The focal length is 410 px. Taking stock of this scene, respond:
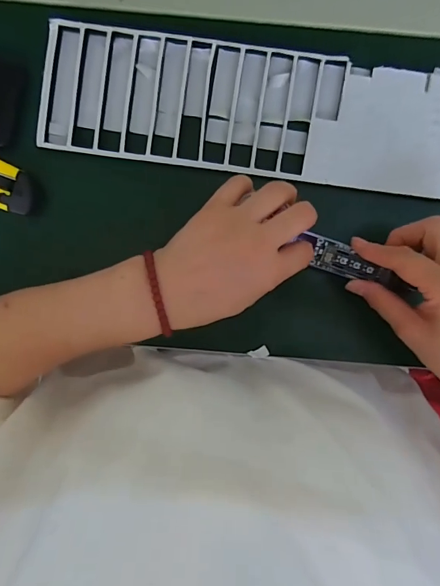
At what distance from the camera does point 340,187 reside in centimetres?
37.3

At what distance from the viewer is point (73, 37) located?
14.11 inches

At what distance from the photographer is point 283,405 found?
0.997 ft

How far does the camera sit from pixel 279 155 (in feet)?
1.205

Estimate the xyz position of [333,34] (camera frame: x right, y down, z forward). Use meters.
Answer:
(0.105, -0.239, 0.381)

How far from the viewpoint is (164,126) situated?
14.42 inches

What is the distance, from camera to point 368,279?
34.4 cm

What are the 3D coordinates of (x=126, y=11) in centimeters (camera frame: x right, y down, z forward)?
(-8.5, -25.7, 37.5)

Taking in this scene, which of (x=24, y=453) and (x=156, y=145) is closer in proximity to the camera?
(x=24, y=453)

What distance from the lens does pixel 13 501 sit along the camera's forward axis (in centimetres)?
23.9

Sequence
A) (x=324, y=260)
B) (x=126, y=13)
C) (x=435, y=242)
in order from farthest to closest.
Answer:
1. (x=126, y=13)
2. (x=324, y=260)
3. (x=435, y=242)

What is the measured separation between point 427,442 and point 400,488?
10.2 centimetres

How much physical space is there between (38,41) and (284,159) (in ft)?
0.779

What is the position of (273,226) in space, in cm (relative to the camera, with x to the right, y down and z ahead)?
(3.9, -4.8, 29.7)

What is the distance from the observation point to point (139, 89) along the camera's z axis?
365 mm

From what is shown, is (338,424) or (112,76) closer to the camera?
(338,424)

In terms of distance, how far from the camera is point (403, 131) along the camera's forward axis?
1.199 feet

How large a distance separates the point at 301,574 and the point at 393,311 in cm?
19.6

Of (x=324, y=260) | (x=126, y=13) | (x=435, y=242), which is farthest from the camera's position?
(x=126, y=13)

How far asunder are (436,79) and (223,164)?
0.201 m

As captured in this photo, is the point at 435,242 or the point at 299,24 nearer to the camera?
the point at 435,242

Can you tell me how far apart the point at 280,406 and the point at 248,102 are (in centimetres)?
26.3

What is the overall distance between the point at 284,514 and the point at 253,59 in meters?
0.355
